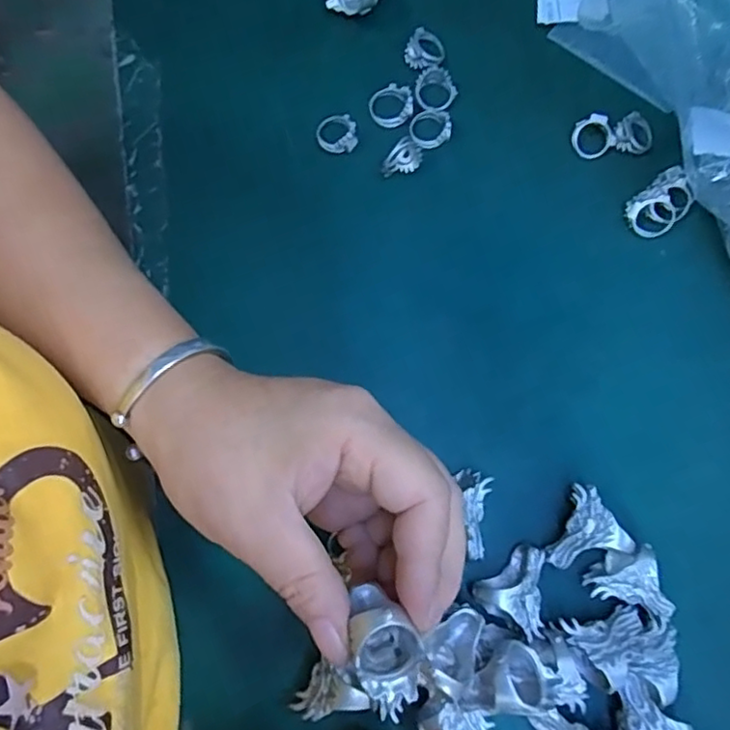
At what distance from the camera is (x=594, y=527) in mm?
273

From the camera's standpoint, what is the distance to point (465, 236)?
320 millimetres

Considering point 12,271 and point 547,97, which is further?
point 547,97

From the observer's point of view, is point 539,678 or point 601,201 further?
point 601,201

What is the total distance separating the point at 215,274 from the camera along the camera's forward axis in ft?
1.047

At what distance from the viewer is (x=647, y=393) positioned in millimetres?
305

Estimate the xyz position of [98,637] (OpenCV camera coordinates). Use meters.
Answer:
(-0.086, 0.087, 0.195)

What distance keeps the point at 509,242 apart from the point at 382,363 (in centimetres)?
9.3

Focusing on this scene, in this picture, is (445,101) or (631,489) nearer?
(631,489)

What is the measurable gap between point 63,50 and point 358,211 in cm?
119.7

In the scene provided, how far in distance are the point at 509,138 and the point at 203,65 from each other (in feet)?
0.580

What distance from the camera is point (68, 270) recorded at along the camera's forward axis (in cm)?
22.1

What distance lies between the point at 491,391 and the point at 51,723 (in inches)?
8.55

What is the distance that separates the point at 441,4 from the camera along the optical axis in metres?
0.348

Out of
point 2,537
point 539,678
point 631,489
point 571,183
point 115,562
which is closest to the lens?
point 2,537

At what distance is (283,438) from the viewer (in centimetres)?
19.4

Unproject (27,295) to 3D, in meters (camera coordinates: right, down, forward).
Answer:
(-0.123, -0.025, 0.221)

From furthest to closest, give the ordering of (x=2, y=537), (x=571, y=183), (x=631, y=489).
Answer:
(x=571, y=183), (x=631, y=489), (x=2, y=537)

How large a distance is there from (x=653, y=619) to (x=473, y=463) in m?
0.104

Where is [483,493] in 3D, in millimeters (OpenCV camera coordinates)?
(54, 59, 280)

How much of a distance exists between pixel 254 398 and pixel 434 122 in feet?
0.668

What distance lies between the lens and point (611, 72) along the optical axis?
0.332m

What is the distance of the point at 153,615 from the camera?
9.92 inches
